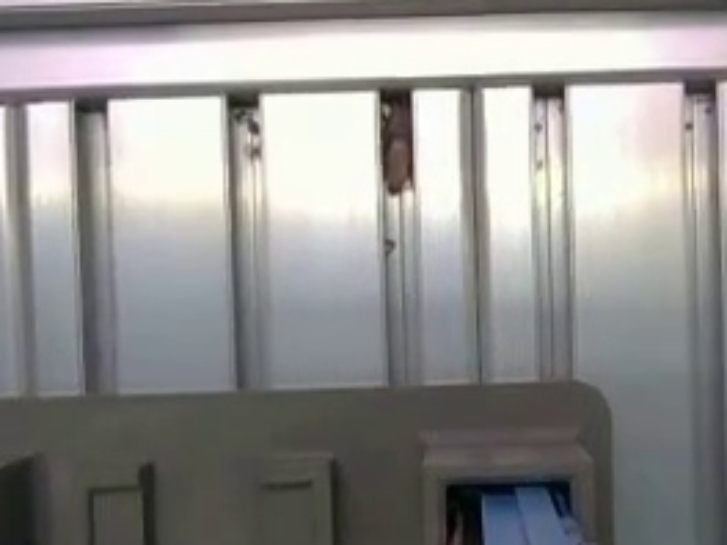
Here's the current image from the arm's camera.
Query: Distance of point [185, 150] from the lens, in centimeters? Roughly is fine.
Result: 29
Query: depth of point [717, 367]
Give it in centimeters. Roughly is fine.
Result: 28
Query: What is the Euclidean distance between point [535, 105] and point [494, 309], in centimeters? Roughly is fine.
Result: 5
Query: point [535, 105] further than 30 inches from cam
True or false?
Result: false
